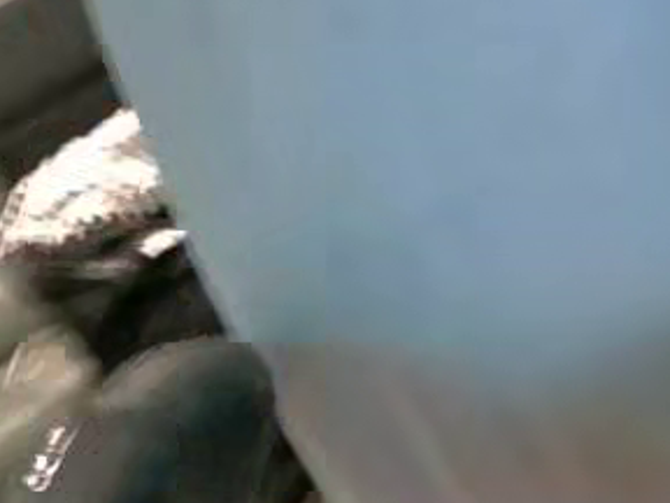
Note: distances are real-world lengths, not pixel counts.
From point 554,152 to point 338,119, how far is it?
0.074 feet

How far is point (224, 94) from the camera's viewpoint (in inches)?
4.03

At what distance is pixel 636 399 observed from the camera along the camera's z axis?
3.81 inches

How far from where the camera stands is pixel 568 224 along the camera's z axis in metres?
0.092

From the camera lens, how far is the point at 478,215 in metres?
0.096

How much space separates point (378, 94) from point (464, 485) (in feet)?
0.155

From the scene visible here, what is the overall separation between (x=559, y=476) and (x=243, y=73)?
2.21 inches

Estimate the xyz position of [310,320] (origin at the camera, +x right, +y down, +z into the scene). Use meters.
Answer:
(-0.003, 0.008, 0.108)

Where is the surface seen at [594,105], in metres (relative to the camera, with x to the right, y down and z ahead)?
(0.025, -0.014, 0.088)

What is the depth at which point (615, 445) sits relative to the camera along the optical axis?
0.328 ft

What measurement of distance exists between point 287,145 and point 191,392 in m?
0.030

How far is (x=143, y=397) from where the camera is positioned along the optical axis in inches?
3.26

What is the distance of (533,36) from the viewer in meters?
0.087

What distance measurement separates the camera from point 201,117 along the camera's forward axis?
0.343 feet

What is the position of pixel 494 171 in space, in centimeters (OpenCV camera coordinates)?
(1.6, -0.8, 9.3)

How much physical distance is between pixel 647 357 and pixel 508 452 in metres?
0.021

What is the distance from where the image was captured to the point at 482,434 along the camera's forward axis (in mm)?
106
